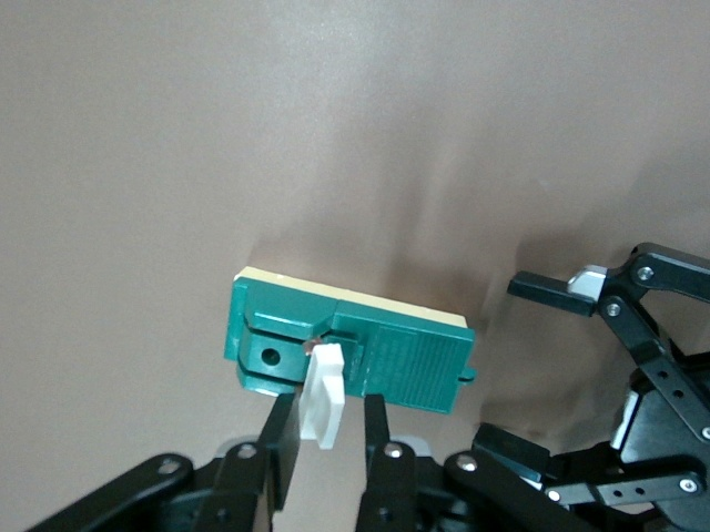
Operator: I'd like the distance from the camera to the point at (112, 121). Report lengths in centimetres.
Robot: 20.9 centimetres
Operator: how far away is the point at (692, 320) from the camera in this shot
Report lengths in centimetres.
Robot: 21.1 centimetres
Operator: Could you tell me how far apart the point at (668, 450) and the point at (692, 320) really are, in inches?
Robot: 2.8 inches
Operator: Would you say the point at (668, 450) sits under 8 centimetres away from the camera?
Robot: no
